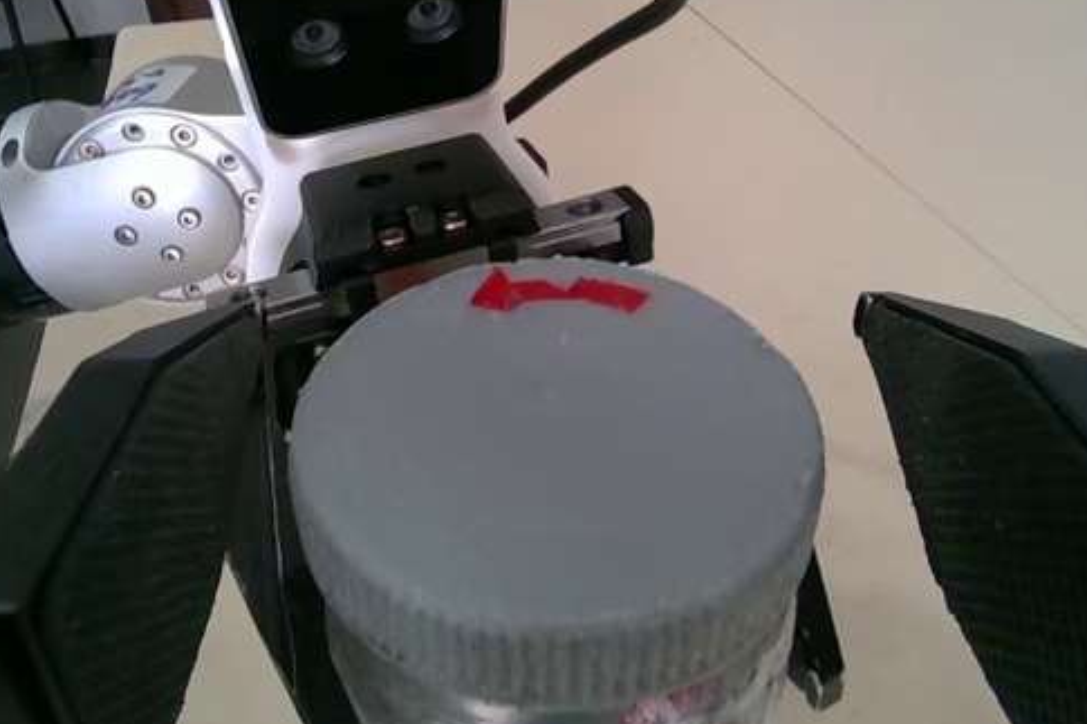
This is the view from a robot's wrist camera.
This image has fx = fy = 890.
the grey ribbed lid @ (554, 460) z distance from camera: 7.3 cm
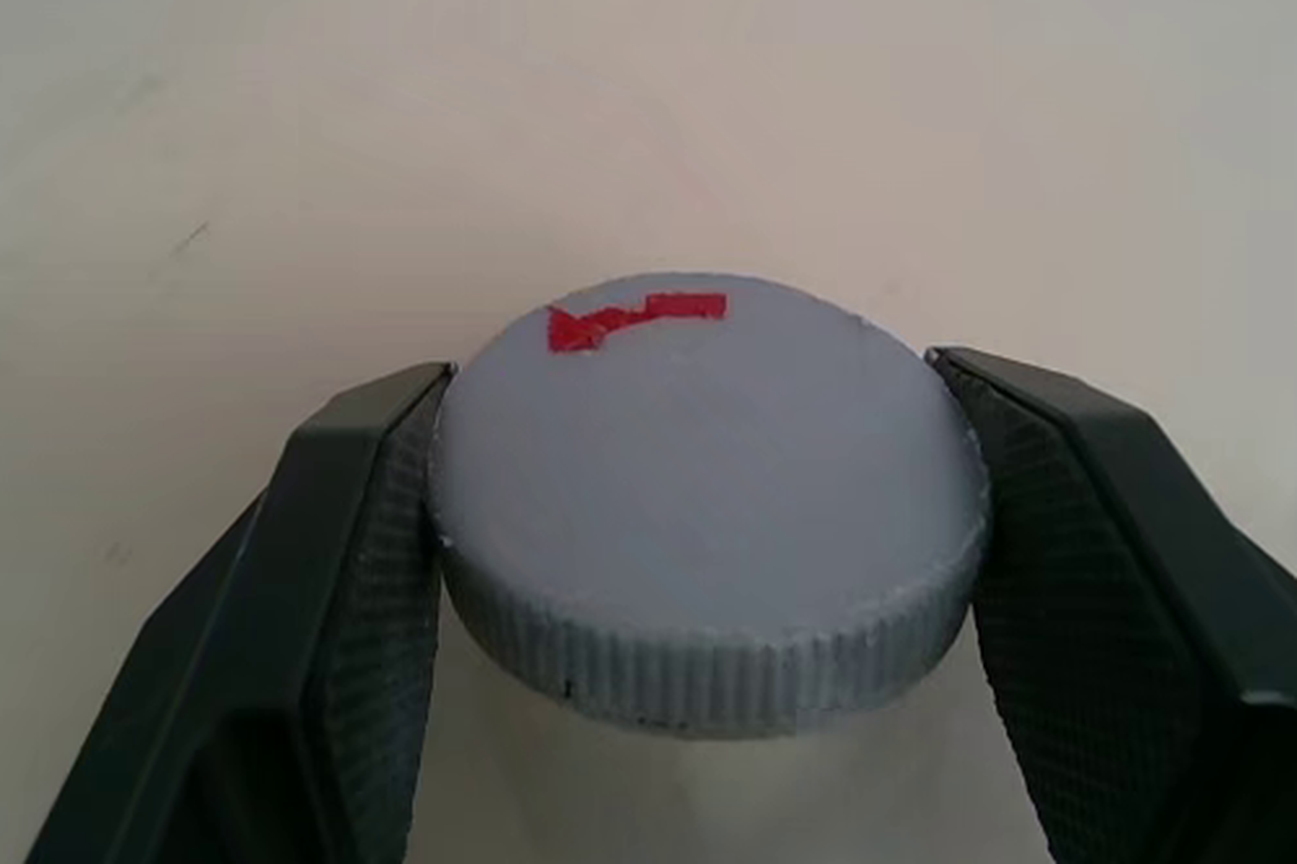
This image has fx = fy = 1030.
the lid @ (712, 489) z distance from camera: 7.9 cm
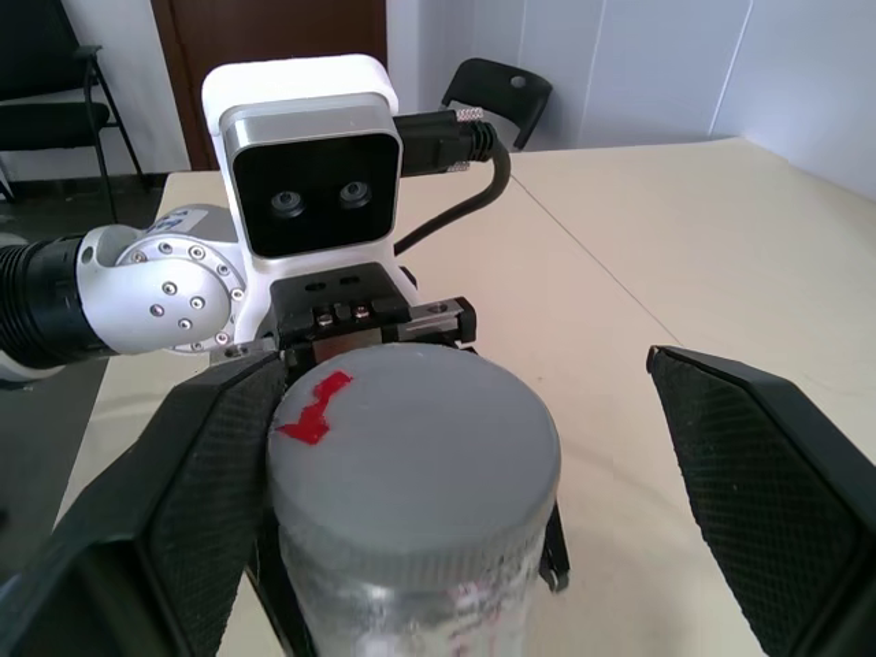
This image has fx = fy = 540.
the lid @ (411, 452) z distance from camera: 8.2 cm
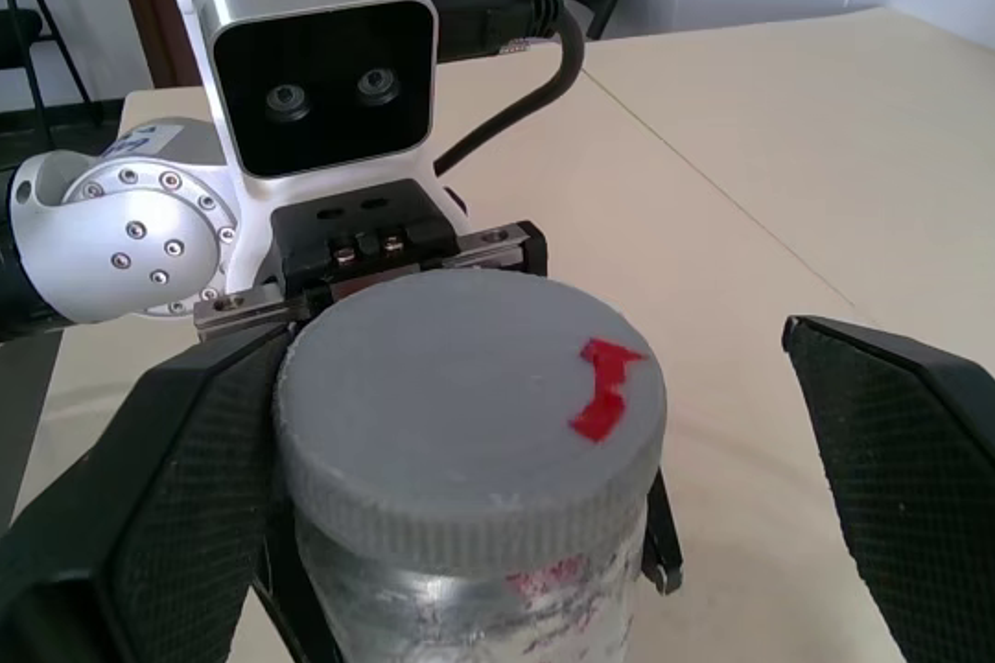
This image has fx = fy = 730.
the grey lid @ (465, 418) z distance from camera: 8.1 cm
